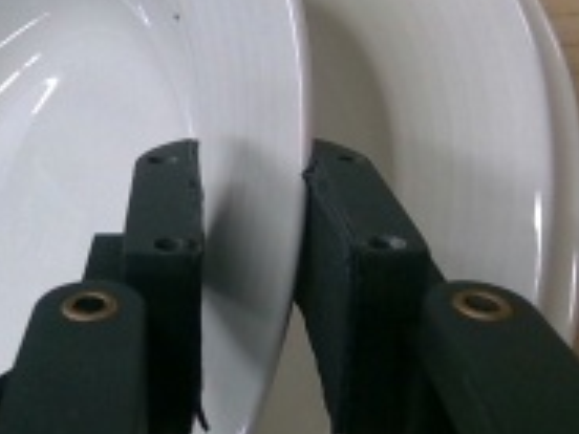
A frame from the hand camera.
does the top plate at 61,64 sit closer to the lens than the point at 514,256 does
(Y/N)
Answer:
N
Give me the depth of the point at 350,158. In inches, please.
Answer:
about 3.8 in
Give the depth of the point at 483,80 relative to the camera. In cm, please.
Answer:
about 12.9 cm
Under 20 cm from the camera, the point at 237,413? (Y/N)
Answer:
Y
